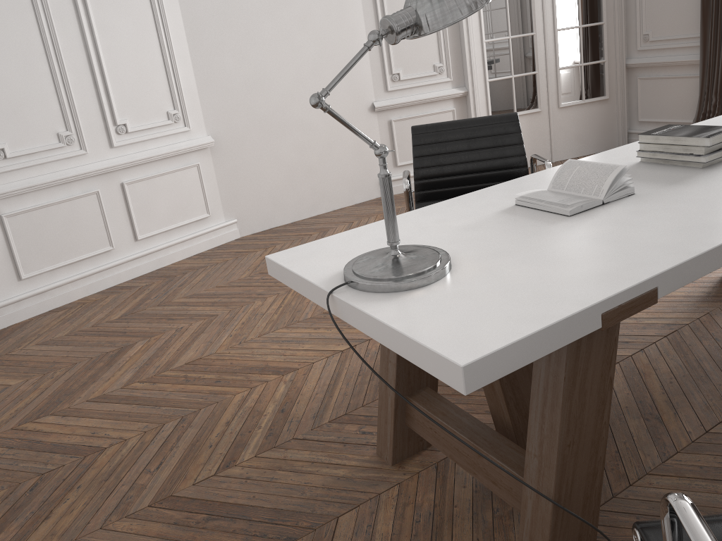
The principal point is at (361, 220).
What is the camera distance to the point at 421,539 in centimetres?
169

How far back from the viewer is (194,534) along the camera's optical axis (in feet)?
6.01

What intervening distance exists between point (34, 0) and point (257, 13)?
1.52m

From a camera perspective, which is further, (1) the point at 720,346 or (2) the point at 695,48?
(2) the point at 695,48

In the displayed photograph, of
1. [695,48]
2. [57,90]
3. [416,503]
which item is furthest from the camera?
[695,48]

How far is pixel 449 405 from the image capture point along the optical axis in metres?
1.90

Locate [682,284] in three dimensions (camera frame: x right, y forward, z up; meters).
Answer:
(0.71, 1.38, -0.14)

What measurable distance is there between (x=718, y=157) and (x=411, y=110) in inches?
136

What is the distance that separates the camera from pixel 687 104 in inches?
213

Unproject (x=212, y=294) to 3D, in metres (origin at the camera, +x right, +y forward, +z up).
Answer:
(-0.89, 3.73, -0.44)

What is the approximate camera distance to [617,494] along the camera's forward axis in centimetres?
175

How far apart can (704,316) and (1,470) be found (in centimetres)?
284

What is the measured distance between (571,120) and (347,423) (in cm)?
432

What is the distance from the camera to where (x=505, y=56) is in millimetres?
5420

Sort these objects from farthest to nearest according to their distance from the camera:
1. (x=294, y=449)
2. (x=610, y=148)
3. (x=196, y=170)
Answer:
(x=610, y=148) > (x=196, y=170) > (x=294, y=449)

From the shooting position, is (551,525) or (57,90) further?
(57,90)

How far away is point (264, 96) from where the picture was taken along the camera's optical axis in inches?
187

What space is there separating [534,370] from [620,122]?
503cm

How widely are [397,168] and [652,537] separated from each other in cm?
463

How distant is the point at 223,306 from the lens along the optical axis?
353cm

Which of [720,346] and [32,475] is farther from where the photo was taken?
[720,346]

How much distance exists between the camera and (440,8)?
1.39m

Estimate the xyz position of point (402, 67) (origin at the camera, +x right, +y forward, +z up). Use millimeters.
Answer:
(348, 5257, 1283)
